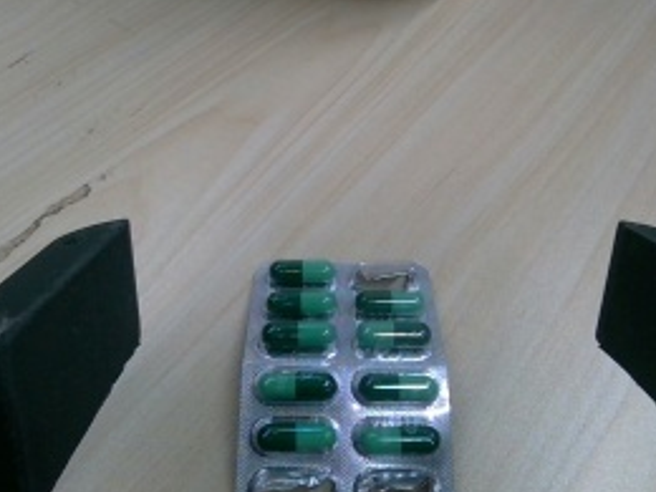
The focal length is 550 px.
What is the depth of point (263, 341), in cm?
16.3
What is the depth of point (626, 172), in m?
0.213
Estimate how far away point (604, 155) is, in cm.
21.8
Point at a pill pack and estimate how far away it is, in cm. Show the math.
Location: (344, 392)
Endpoints: (240, 386), (447, 386)
Span in the image = 447 - 240 = 207 px
Actual span ≈ 5.9 cm
Depth = focal length · actual span / span in the image = 550 · 5.9 / 207 = 15.7 cm
